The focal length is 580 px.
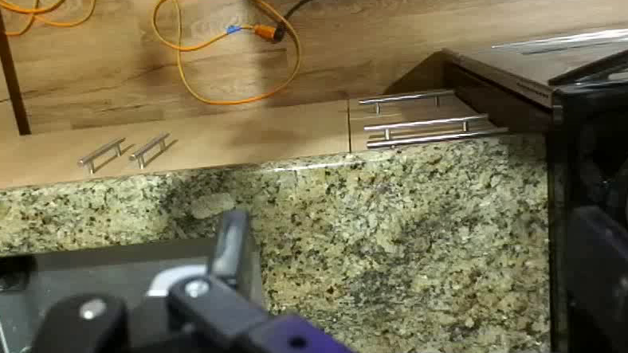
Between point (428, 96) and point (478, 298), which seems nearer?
point (478, 298)

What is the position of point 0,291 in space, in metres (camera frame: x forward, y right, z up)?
(1.036, -0.562, -0.206)

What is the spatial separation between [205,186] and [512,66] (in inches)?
23.81

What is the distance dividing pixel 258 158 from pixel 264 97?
90.8cm

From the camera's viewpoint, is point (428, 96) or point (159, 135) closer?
point (159, 135)

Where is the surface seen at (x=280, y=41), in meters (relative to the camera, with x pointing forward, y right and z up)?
(1.723, -0.101, 0.398)

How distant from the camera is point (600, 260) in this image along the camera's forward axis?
0.469 feet

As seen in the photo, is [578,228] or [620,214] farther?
[620,214]

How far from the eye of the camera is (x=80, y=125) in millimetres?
1838

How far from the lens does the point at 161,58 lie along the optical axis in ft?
5.781

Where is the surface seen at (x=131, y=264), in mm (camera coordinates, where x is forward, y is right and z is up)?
(1020, -321, -154)

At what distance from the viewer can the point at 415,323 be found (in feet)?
2.832

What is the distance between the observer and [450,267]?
0.837 m

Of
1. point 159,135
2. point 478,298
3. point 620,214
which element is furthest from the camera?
point 159,135

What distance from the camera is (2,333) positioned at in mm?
1082

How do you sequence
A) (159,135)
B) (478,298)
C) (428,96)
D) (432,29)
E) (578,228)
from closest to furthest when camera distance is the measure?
(578,228)
(478,298)
(159,135)
(428,96)
(432,29)

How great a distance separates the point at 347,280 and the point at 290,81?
1.010m

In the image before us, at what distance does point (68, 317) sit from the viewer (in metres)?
0.103

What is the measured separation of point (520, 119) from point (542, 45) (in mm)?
610

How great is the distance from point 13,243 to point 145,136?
48.2cm

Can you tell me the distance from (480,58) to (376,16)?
0.464 meters

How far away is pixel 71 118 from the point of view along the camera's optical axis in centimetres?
182.8

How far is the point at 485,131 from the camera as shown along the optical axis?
86.2cm
